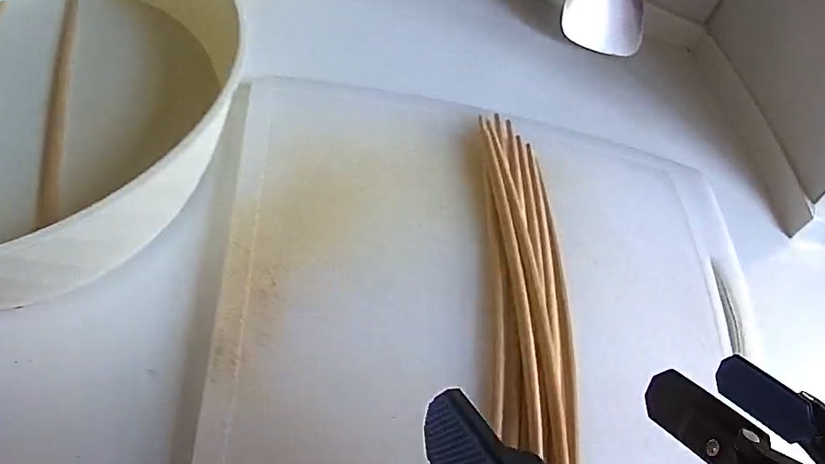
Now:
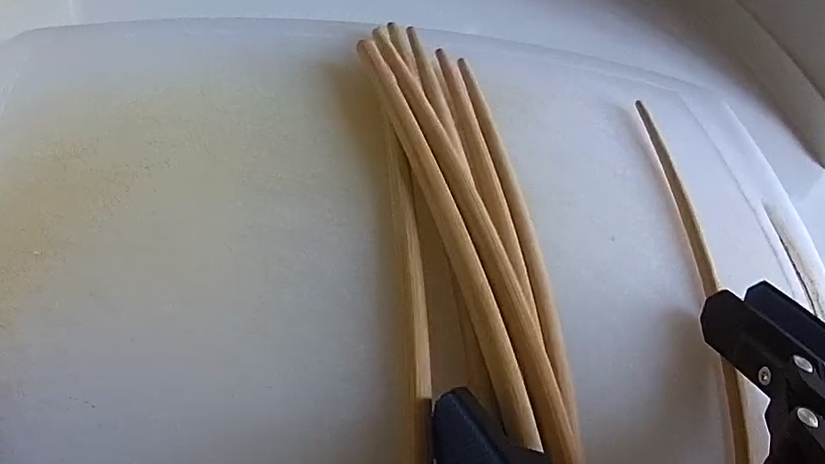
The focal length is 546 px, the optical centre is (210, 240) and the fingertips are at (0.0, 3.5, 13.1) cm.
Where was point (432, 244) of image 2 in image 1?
[508, 285]
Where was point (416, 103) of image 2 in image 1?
[504, 177]
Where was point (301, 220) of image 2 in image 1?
[434, 254]
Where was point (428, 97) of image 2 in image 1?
[510, 174]
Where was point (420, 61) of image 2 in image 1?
[509, 145]
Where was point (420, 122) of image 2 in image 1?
[506, 191]
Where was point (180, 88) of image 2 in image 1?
[373, 142]
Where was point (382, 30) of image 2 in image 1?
[489, 118]
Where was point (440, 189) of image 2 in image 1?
[513, 246]
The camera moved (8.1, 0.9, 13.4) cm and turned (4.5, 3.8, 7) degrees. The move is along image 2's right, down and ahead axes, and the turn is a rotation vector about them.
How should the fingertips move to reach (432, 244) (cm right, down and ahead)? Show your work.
Match in image 1: (508, 285)
Lens distortion: too large to triangulate
Depth ≈ 14.0 cm
Right of the camera ≈ 6.0 cm
Down from the camera ≈ 0.1 cm
From the fingertips = (right, down, depth) - fingertips = (6.0, 0.1, 14.0) - (0.0, 3.5, 13.1) = (6.0, -3.4, 0.9) cm
If I closed now, would that point be between the fingertips? no
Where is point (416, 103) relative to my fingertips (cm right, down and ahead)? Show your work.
Match in image 1: (504, 177)
Lens distortion: too large to triangulate
Depth ≈ 16.2 cm
Right of the camera ≈ 6.6 cm
Down from the camera ≈ -4.4 cm
From the fingertips = (right, down, depth) - fingertips = (6.6, -4.4, 16.2) - (0.0, 3.5, 13.1) = (6.6, -7.9, 3.1) cm
If I closed now, would that point be between the fingertips? no
